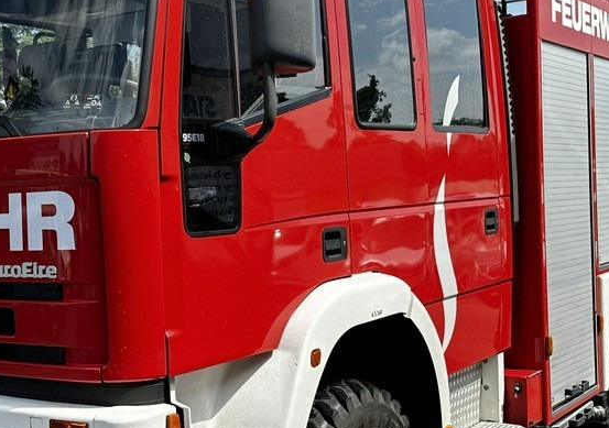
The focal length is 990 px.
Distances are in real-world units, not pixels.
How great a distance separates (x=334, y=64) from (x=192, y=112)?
0.88m

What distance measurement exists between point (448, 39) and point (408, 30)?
1.43 feet

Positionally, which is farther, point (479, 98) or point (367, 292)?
point (479, 98)

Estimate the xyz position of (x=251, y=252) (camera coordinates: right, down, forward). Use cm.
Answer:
(-18, 13, 327)

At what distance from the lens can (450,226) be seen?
15.0 feet

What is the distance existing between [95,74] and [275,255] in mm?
884

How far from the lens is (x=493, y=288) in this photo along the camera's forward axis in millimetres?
5021

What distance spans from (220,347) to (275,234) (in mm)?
459

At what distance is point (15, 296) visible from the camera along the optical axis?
2989 mm

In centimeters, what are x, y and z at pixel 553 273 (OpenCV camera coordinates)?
(130, 31, 541)

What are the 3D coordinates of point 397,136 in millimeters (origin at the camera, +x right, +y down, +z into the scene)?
(376, -320, 4158)

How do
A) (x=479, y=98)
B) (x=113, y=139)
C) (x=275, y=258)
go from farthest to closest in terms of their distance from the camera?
(x=479, y=98), (x=275, y=258), (x=113, y=139)

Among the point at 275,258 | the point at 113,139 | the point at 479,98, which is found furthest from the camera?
the point at 479,98

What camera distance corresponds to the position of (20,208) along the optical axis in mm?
2942

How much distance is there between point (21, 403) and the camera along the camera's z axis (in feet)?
9.66

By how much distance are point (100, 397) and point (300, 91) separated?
1304mm

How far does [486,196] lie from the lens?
4963 millimetres

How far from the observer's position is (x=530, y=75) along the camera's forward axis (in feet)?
17.5

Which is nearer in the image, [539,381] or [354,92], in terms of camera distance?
[354,92]

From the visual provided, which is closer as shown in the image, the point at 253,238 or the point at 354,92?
the point at 253,238

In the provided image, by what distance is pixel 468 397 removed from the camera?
196 inches

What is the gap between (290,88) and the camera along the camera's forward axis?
3.47m

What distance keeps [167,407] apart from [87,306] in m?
0.38
